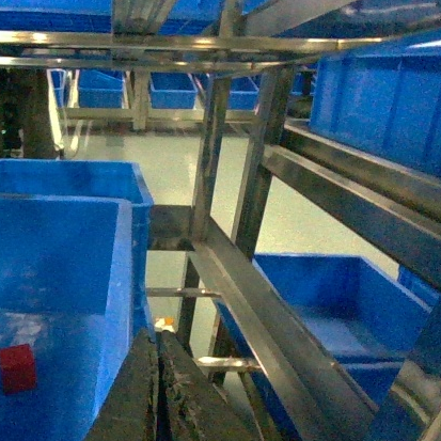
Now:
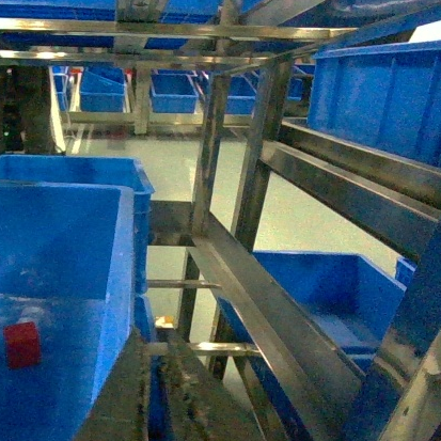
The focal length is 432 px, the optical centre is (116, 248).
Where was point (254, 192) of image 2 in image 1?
[255, 197]
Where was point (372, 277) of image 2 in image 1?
[375, 280]
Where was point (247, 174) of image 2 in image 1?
[248, 179]
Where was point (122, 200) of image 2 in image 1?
[120, 214]
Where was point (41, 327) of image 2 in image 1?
[37, 346]
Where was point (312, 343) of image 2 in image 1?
[317, 363]
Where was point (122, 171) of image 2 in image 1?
[120, 176]
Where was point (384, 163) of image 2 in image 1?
[392, 175]
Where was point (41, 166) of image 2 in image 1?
[38, 171]
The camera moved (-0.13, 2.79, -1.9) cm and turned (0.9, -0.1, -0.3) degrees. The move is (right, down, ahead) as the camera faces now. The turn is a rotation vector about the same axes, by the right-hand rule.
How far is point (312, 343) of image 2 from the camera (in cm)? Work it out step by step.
Match in image 1: (317, 363)
Lens distortion: small
Without the rotation = (317, 363) rotated by (-0.9, 0.1, 0.3) degrees = (318, 371)
Disparity in y = 371 - 343 = 28 px
Pixels from centre = 371 - 248 = 123 px
Depth = (focal length * move down - pixels from centre * move ahead) / disparity = (432 * 2.79 - 123 * (-1.9)) / 28 = (1205.28 - (-233.7)) / 28 = 1438.98 / 28 = 51.4 cm
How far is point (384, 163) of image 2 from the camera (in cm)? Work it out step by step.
Match in image 1: (392, 175)
Lens distortion: small
Without the rotation = (392, 175) rotated by (-0.9, 0.1, 0.3) degrees = (393, 183)
Disparity in y = 183 - 163 = 20 px
Pixels from centre = 183 - 248 = -65 px
Depth = (focal length * move down - pixels from centre * move ahead) / disparity = (432 * 2.79 - (-65) * (-1.9)) / 20 = (1205.28 - 123.5) / 20 = 1081.78 / 20 = 54.1 cm
